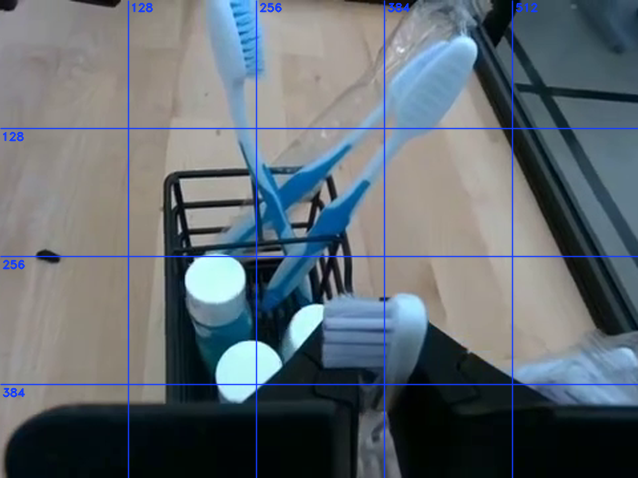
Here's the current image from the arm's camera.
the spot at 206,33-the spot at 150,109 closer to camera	the spot at 150,109
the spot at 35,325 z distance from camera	220 millimeters
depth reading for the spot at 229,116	309 millimeters
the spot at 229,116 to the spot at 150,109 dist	54 millimeters
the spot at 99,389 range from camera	210 millimeters
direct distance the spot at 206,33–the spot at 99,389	279 millimeters
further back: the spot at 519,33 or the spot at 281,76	the spot at 519,33
